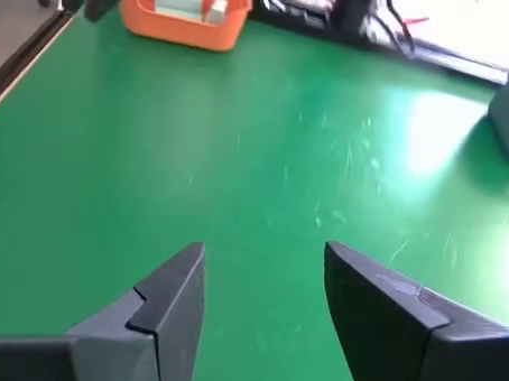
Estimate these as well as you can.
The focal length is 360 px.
Compared with the jaws, the orange tray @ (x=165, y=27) is off to the left.
Projected onto the approach axis, the distance from the fingertips to the orange tray comes to 0.365 metres.
